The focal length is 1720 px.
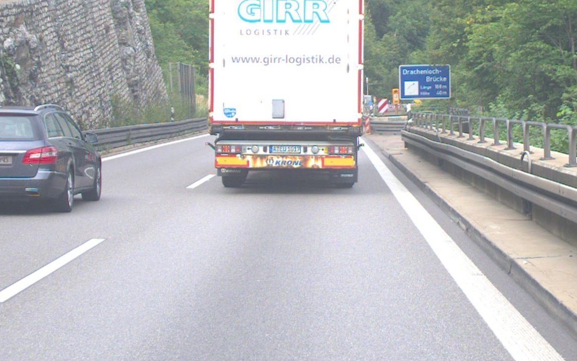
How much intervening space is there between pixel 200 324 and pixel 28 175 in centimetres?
1036

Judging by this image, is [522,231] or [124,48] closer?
[522,231]

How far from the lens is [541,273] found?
14105 mm

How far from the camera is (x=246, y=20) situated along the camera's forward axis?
89.8 feet

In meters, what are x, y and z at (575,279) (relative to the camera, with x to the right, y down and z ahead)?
(2.24, 0.77, 13.45)

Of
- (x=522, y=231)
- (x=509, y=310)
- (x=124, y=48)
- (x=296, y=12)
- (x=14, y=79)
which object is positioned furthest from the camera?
(x=124, y=48)

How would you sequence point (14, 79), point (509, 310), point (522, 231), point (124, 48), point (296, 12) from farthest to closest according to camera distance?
point (124, 48), point (14, 79), point (296, 12), point (522, 231), point (509, 310)

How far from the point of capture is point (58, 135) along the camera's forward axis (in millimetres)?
22395

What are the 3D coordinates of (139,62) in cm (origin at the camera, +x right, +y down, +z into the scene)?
(-616, -485, 7063)

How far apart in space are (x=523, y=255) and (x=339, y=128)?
39.8ft

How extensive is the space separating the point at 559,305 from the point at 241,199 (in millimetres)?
14071

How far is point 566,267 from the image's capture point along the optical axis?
14188mm

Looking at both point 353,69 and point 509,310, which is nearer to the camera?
point 509,310

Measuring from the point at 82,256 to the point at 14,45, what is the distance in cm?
2538

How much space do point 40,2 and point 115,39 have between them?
17003 mm

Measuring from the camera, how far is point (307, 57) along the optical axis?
27380 mm

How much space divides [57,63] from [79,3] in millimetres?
7088

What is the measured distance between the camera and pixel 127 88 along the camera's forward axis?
63.6m

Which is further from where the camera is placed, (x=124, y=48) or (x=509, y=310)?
(x=124, y=48)

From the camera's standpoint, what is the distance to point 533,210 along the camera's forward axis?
69.3 ft

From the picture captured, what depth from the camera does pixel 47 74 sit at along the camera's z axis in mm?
44881

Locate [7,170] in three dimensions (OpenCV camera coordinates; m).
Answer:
(-3.54, -0.13, 21.68)

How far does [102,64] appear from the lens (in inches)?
2198
